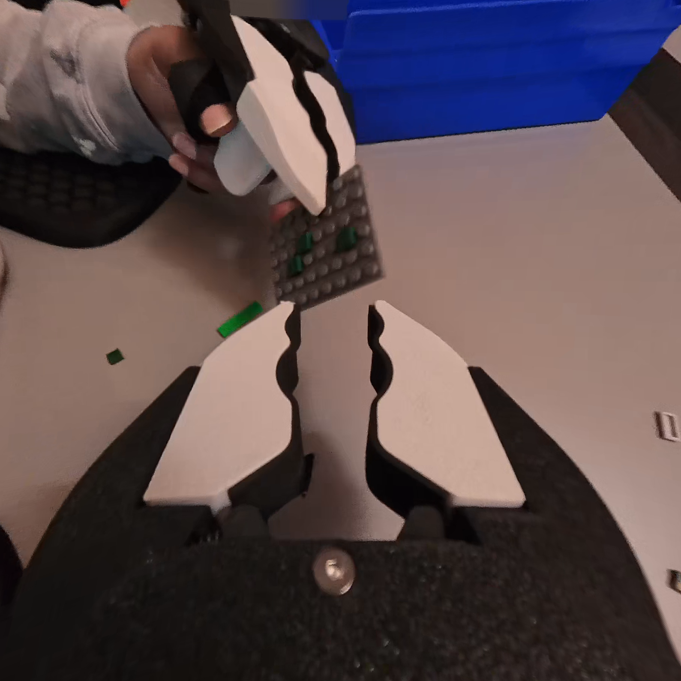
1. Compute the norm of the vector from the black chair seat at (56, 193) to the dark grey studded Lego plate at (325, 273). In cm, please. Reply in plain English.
roughly 24.9 centimeters
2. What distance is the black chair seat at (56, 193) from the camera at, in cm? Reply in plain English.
It's roughly 25.3 centimeters from the lens.
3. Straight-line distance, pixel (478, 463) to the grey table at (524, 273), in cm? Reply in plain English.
Close to 22.4 centimeters.
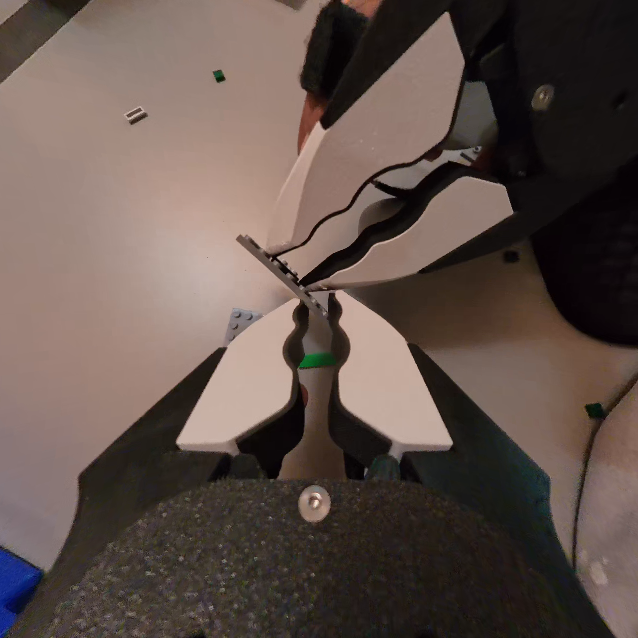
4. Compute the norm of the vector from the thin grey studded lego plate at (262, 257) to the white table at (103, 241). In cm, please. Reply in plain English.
roughly 15.9 centimeters
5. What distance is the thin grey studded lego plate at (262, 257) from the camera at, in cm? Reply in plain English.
It's roughly 11.6 centimeters from the lens.
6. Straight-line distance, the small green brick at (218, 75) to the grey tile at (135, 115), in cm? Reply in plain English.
Close to 7.6 centimeters.
